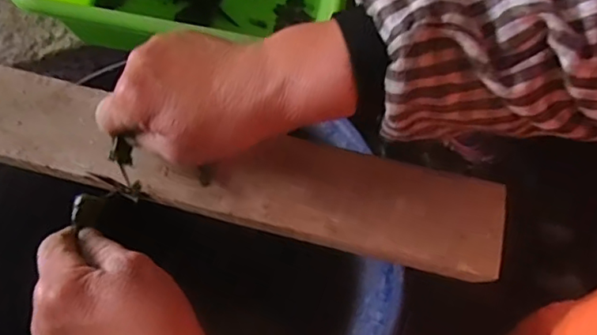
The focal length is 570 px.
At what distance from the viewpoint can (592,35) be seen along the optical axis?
0.25m

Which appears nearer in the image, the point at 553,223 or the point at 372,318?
the point at 372,318

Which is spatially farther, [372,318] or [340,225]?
[372,318]

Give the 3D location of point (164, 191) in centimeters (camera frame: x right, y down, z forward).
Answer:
(-8.5, 1.5, 35.7)

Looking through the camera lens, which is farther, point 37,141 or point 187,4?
point 187,4

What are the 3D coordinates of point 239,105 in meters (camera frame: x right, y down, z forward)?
(-0.030, -0.031, 0.286)

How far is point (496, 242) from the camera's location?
0.36 metres

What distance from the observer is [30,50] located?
583mm

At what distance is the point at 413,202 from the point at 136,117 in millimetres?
178

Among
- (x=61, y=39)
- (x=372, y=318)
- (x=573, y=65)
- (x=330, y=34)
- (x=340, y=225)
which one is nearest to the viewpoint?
(x=573, y=65)

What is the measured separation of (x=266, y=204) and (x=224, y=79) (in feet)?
0.32

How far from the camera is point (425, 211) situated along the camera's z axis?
362mm

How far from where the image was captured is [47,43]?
58.7cm

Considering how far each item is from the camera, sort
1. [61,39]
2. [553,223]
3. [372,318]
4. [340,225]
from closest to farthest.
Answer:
1. [340,225]
2. [372,318]
3. [61,39]
4. [553,223]

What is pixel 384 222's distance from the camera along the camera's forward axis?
1.183 ft

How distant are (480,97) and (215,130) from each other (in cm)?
13.1

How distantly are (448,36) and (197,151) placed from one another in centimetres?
13.7

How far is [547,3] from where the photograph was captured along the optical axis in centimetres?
24.7

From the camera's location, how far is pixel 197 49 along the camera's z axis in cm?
30.5

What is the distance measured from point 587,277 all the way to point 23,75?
703 mm

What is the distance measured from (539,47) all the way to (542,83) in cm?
1.7

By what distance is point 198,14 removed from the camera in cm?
59.8

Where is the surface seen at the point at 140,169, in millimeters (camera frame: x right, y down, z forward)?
(-100, 1, 353)
